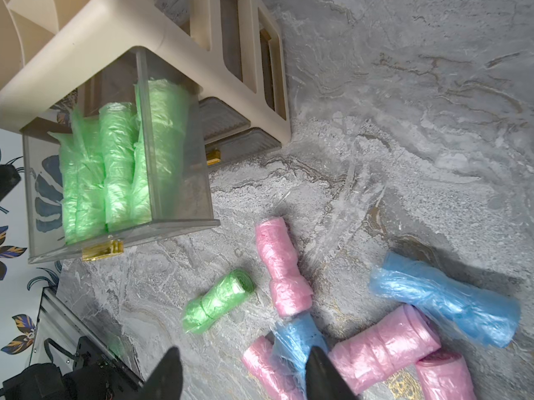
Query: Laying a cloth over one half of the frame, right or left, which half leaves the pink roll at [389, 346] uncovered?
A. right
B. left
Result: B
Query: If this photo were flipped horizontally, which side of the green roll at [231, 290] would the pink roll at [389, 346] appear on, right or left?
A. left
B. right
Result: A
